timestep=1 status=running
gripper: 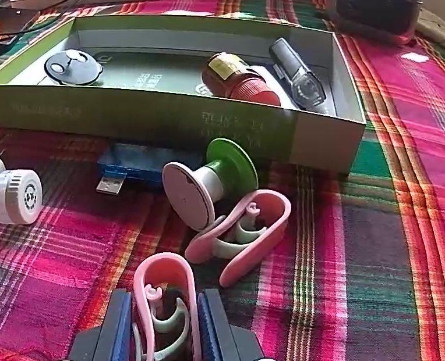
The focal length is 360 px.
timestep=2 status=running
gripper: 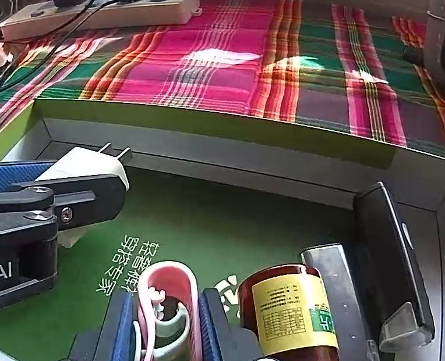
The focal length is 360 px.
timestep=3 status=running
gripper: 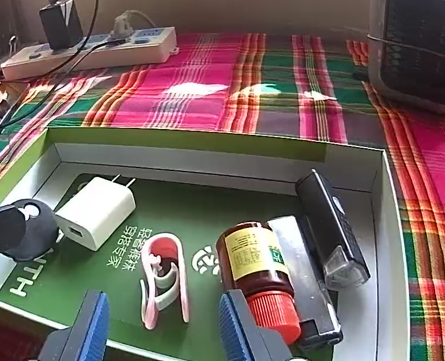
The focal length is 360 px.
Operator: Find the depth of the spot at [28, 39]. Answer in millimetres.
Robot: 610 mm.
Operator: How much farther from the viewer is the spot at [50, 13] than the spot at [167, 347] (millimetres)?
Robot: 251 mm.
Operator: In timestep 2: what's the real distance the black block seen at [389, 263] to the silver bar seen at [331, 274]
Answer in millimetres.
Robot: 24 mm.
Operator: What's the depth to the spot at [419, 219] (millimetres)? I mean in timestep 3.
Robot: 210 mm.
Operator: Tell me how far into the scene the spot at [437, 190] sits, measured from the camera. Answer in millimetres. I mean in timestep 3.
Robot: 231 mm.
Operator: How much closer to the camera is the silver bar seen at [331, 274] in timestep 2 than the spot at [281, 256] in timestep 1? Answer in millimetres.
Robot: 23 mm.
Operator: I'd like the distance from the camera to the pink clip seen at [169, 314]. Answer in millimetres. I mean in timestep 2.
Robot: 121 mm.
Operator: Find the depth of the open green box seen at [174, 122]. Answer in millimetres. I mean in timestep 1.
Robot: 195 mm.
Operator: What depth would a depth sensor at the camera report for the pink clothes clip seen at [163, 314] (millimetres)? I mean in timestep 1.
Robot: 117 mm.
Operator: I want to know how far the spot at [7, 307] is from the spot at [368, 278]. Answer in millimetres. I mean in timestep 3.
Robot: 174 mm.
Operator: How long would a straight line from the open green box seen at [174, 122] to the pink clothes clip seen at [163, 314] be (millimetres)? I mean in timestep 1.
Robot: 111 mm.
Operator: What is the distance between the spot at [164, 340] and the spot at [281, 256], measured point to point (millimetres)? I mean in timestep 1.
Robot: 67 mm.
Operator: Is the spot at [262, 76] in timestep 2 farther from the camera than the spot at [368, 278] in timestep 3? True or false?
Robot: True.
